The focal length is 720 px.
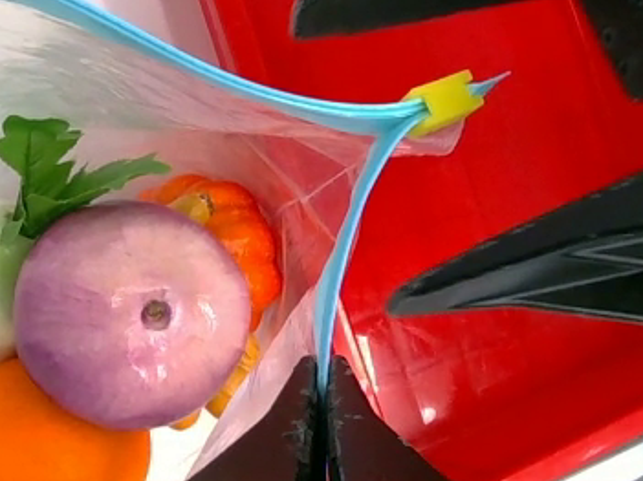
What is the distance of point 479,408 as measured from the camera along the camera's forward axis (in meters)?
0.409

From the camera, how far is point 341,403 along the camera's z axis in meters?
0.115

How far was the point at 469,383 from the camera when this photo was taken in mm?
410

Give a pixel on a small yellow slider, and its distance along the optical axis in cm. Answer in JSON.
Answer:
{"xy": [440, 103], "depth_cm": 14.3}

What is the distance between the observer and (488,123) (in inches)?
17.54

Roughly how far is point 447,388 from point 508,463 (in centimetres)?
6.7

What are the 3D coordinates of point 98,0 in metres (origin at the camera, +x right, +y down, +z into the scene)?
(-0.115, -0.123, 0.377)

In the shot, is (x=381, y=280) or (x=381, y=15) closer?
(x=381, y=15)

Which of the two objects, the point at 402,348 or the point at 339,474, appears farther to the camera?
the point at 402,348

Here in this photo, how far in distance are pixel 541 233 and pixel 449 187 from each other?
30.1 centimetres

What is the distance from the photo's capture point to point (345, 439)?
9.8 cm

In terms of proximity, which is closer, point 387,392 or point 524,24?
point 387,392

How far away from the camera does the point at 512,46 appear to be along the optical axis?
1.516ft

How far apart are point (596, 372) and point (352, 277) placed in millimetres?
166

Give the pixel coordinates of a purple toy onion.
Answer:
(130,315)

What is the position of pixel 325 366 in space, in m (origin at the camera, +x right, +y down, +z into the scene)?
(0.001, 0.024, 0.134)

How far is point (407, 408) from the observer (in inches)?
15.54

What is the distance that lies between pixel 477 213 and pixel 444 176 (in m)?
0.030

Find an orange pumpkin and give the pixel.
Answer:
[240, 233]

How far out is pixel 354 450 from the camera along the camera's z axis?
9.3 centimetres
